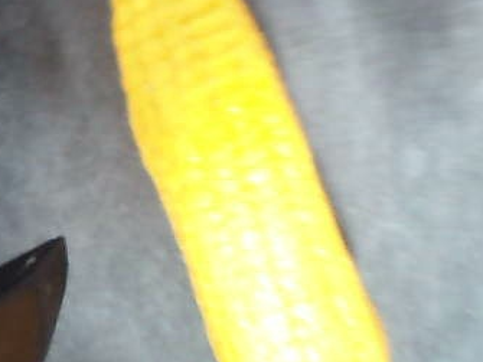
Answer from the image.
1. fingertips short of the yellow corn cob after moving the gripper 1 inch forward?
No.
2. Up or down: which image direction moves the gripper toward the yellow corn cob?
Down.
